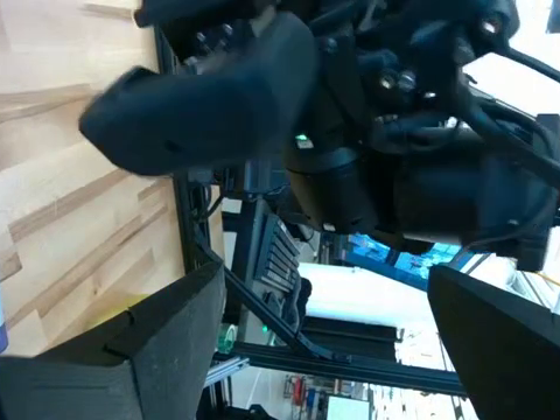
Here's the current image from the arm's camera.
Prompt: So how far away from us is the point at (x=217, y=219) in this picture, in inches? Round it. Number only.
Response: 30

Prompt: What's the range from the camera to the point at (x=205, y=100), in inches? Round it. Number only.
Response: 3

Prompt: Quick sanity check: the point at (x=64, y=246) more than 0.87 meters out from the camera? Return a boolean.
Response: False

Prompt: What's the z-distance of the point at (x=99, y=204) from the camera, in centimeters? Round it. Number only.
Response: 44

